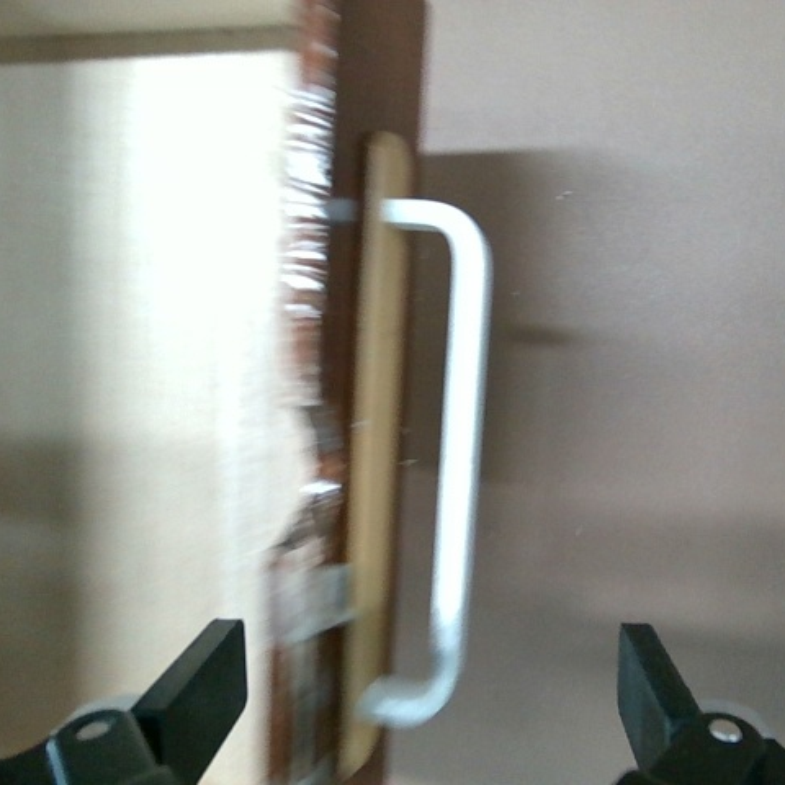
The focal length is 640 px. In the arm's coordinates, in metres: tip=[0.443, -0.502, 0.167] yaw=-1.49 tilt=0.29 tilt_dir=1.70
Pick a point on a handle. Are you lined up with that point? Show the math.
Handle: at (463, 458)
Where the gripper would land: (550, 481)
Error right in the picture ~ -0.003 m
Error up in the picture ~ 0.040 m
Picture right, in the arm's axes = (cos(yaw), sin(yaw)) = (cos(-1.49), sin(-1.49)) = (0.081, -0.997)
Picture up, in the arm's axes = (-sin(yaw), cos(yaw)) = (0.997, 0.081)
Move = error right * picture right + error up * picture up = -0.003 * (0.081, -0.997) + 0.040 * (0.997, 0.081) = (0.040, 0.006) m
New position = tip + move = (0.443, -0.502) + (0.040, 0.006) = (0.483, -0.496) m
Distance to move = sqrt(0.040**2 + 0.006**2) = 0.040 m
Lined up (within 0.02 m)? 0.040 >= 0.02, so no
